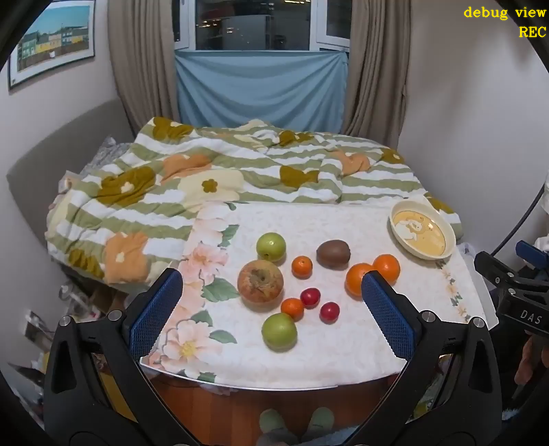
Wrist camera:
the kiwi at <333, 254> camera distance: 36.3 cm.
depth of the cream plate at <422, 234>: 43.2 cm.
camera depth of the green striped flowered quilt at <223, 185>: 85.2 cm.
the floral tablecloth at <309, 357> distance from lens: 25.2 cm.
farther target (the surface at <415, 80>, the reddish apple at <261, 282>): The surface at <415, 80>.
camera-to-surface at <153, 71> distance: 105.8 cm.
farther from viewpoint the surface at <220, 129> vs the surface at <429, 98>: The surface at <220, 129>.
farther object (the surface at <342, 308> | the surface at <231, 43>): The surface at <231, 43>.
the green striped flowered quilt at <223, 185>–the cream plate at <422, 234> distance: 73.2 cm.
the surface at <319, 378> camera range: 22.4 cm.
